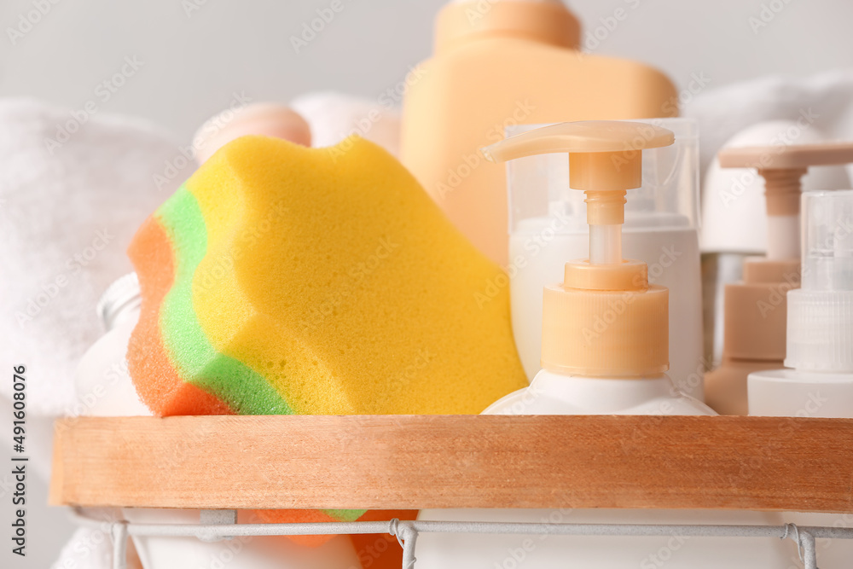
Of the pump nozzle at (603, 282) and the white bottle at (647, 241), the camera is closer to the pump nozzle.
The estimated depth of the yellow bath sponge at (347, 282) from the camera is 12 in.
From the image, the width of the white bottle at (647, 241) is estimated at 2 in.
A straight line from the white bottle at (647, 241) to the pump nozzle at (603, 282) would be 2 in long.
